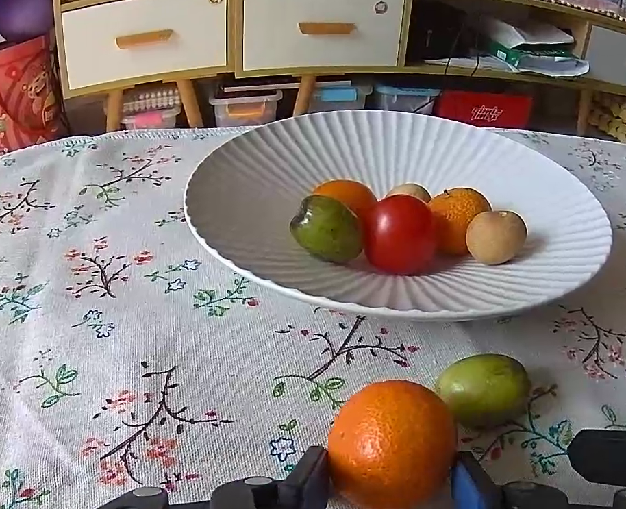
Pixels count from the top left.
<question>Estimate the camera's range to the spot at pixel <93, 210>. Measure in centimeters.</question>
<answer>30.5 centimeters</answer>
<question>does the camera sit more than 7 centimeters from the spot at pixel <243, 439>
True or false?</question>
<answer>true</answer>
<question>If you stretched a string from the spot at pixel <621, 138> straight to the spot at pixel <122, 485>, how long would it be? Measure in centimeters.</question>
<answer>170.1 centimeters</answer>
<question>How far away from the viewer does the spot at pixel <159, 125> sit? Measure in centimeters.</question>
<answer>114.1 centimeters</answer>
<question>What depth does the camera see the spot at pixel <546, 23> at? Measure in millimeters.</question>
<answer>1250 millimeters</answer>
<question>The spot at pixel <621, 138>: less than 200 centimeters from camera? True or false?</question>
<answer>true</answer>
